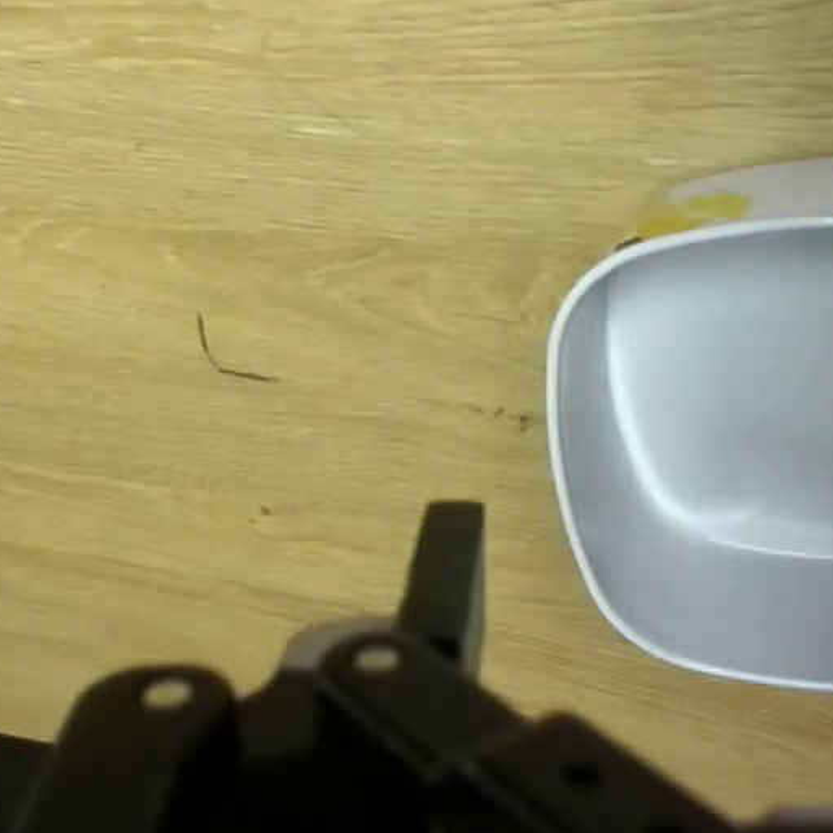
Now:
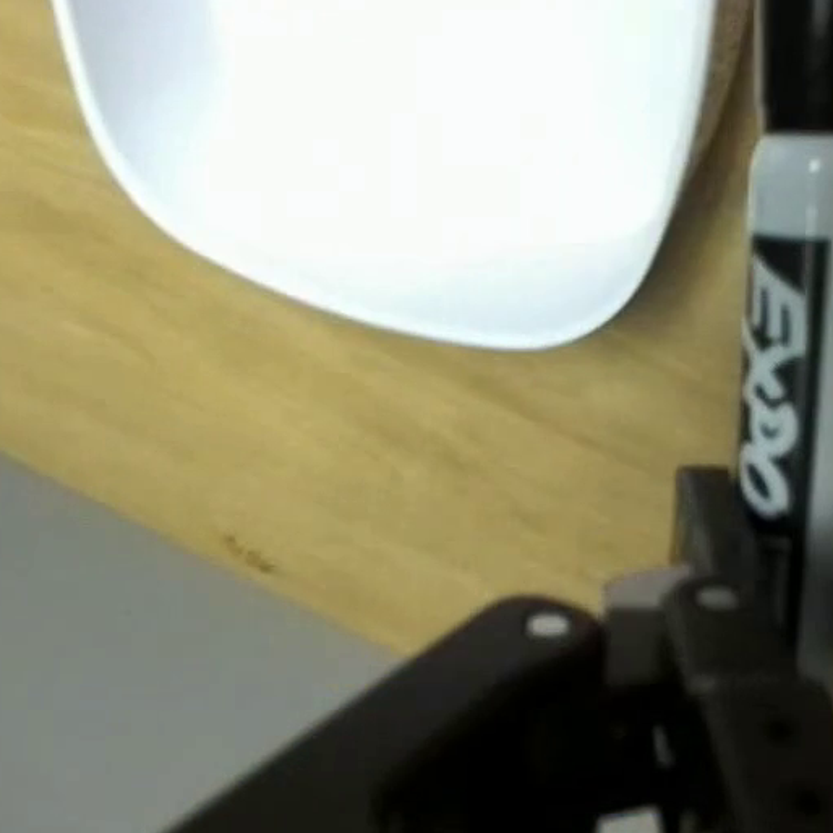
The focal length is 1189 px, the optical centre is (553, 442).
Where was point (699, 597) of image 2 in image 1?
on the gripper
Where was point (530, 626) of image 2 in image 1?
on the gripper
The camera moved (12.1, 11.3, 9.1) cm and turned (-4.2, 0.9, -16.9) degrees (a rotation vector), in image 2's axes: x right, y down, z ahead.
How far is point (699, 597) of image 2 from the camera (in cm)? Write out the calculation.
In image 1: it moves with the camera, so can't triangulate
Depth ≈ 13.0 cm
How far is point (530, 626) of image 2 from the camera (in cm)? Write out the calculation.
In image 1: it moves with the camera, so can't triangulate
Depth ≈ 12.2 cm
